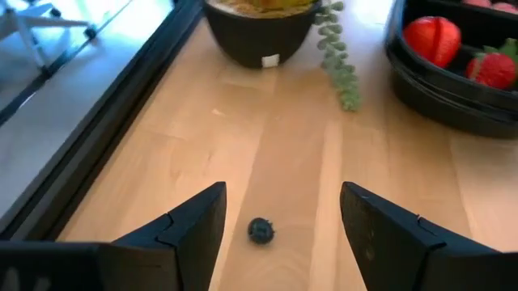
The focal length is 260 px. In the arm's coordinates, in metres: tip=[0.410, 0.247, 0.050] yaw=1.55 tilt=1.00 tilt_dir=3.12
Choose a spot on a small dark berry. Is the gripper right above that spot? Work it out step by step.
Small dark berry: pixel (259, 231)
Where the gripper would land: (278, 237)
Error right in the image ≈ -0.011 m
Error up in the image ≈ 0.001 m
Image right, in the arm's axes = (cos(yaw), sin(yaw)) = (cos(1.55), sin(1.55)) = (0.021, 1.000)
Image up, in the arm's axes = (-sin(yaw), cos(yaw)) = (-1.000, 0.021)
Move = error right * image right + error up * image up = -0.011 * (0.021, 1.000) + 0.001 * (-1.000, 0.021) = (-0.001, -0.011) m
Target = tip + move = (0.410, 0.247) + (-0.001, -0.011) = (0.409, 0.236) m
Length of the move = sqrt((-0.001)^2 + (-0.011)^2) = 0.011 m
Lined up (within 0.02 m)? 0.011 < 0.02, so yes
